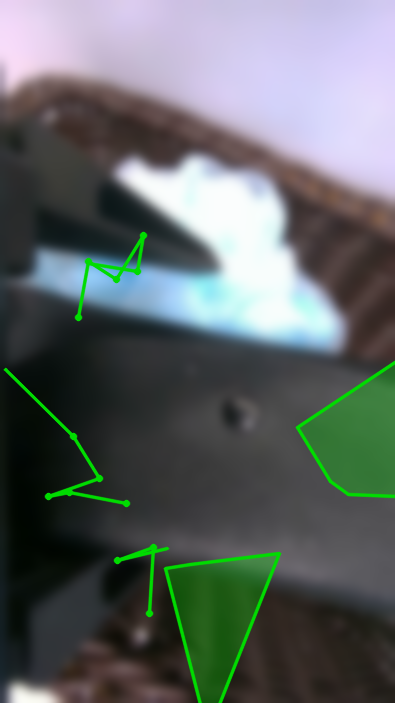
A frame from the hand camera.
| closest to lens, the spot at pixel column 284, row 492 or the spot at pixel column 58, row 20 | The spot at pixel column 284, row 492. |
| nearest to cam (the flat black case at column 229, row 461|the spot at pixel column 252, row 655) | The flat black case at column 229, row 461. |
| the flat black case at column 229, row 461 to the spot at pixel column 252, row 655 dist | 4.3 in. |
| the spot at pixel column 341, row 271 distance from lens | 6.9 in. |
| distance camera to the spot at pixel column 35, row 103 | 6.5 in. |
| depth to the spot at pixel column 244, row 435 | 2.5 in. |
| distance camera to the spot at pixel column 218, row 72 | 6.2 in. |
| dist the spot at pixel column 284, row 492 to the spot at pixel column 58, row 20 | 9.6 in. |
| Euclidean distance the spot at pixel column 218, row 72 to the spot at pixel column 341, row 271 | 4.2 in. |
